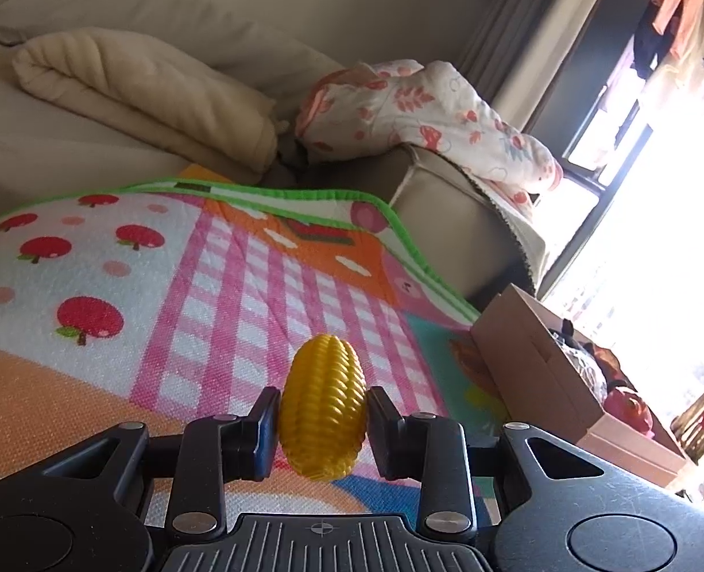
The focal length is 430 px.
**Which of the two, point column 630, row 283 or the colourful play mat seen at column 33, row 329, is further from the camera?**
point column 630, row 283

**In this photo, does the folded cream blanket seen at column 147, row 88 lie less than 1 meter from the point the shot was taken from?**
yep

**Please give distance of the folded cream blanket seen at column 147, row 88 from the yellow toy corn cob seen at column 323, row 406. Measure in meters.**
0.563 meters

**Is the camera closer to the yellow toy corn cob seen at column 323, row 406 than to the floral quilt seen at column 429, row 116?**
yep

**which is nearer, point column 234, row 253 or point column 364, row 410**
point column 364, row 410

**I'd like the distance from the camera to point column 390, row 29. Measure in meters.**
1.100 meters

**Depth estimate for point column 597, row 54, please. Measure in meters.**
0.932 meters

